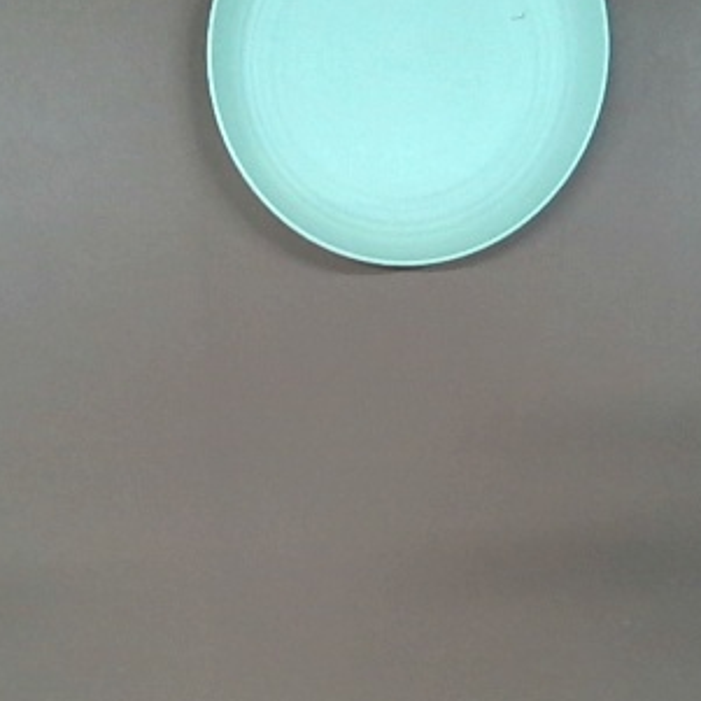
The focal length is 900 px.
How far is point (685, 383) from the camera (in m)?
0.576
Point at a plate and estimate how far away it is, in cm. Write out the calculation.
Location: (406, 47)
Endpoints: (210, 81), (604, 81)
Apparent size = 604 - 210 = 394 px
Physical size ≈ 22.7 cm
Depth = focal length × physical size / apparent size = 900 × 22.7 / 394 = 51.9 cm
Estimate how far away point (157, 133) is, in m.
0.537
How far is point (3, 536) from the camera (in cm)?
59.9
